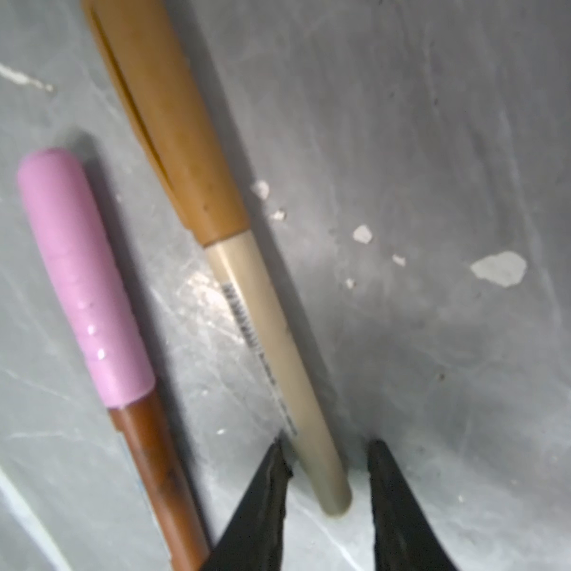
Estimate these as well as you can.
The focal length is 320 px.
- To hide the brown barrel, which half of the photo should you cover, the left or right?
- Left.
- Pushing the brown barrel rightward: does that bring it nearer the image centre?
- Yes.
